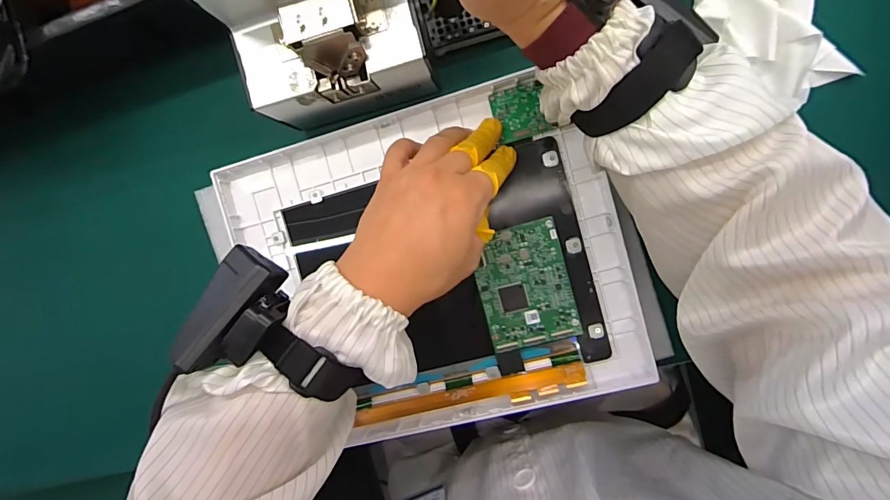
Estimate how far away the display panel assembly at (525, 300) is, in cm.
34.4
